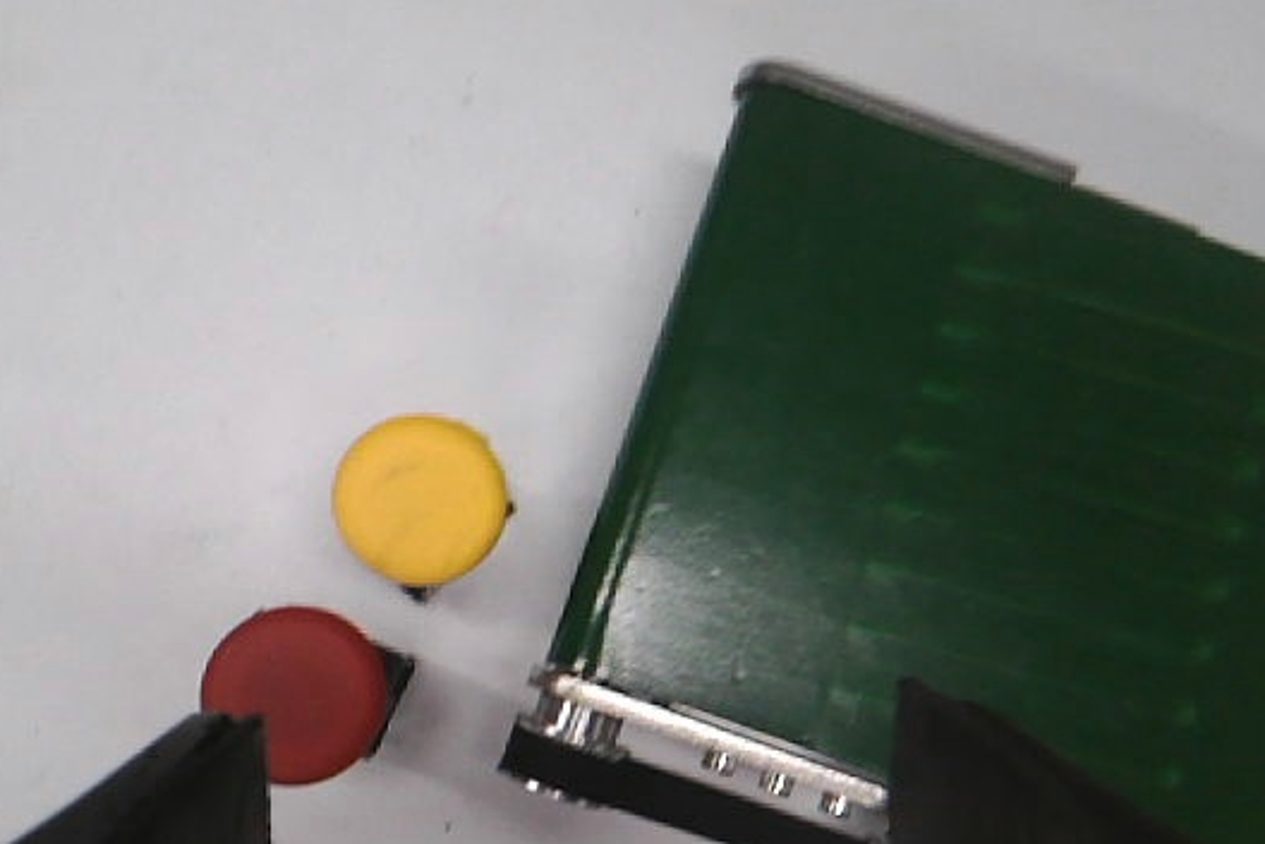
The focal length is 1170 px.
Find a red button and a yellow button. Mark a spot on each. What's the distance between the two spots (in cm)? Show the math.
Red button: at (293, 691), depth ≈ 25.1 cm
Yellow button: at (422, 499), depth ≈ 25.7 cm
Difference across the image ≈ 4.9 cm
Depth difference = 25.7 - 25.1 = 0.6 cm
Distance = √(difference across the image² + depth difference²) = √(4.9² + 0.6²) = 4.9 cm
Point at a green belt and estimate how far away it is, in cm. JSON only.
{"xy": [961, 495], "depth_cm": 27.1}
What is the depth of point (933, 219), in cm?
27.7
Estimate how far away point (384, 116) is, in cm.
34.4
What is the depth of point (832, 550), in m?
0.267
